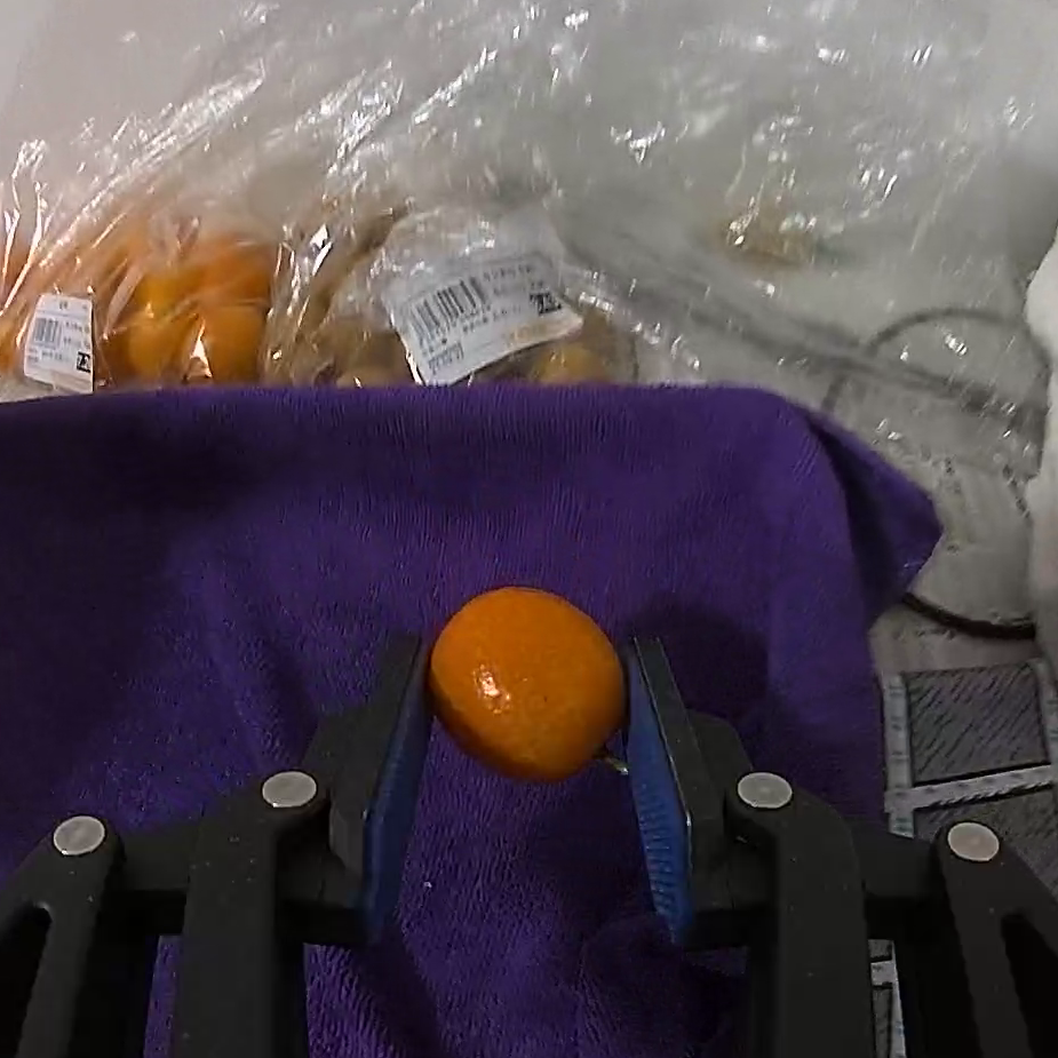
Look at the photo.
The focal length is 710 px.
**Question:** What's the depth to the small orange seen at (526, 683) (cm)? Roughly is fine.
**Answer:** around 10 centimeters

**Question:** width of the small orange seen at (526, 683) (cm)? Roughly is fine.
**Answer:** around 3 centimeters

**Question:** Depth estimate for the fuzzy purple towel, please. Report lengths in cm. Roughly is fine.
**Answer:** around 18 centimeters

